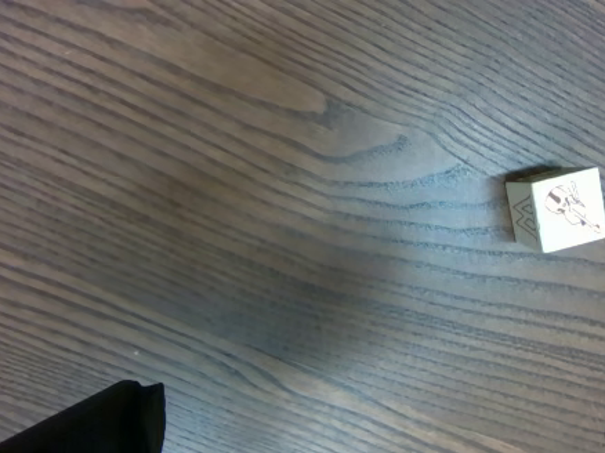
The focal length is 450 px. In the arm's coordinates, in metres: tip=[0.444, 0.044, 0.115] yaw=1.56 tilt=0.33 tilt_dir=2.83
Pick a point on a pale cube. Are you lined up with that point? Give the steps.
Pale cube: pixel (558, 209)
Spot straight below the gripper: (341, 285)
Offset right in the picture ≈ 0.091 m
Offset up in the picture ≈ 0.038 m
Picture right, in the arm's axes = (cos(yaw), sin(yaw)) = (cos(1.56), sin(1.56)) = (0.011, 1.000)
Picture up, in the arm's axes = (-sin(yaw), cos(yaw)) = (-1.000, 0.011)
Move = offset right × picture right + offset up × picture up = 0.091 × (0.011, 1.000) + 0.038 × (-1.000, 0.011) = (-0.037, 0.091) m
Goal = tip + move = (0.444, 0.044) + (-0.037, 0.091) = (0.407, 0.135) m
Distance to move = √((-0.037)² + 0.091²) = 0.098 m
Lined up (within 0.02 m)? 0.098 ≥ 0.02, so no
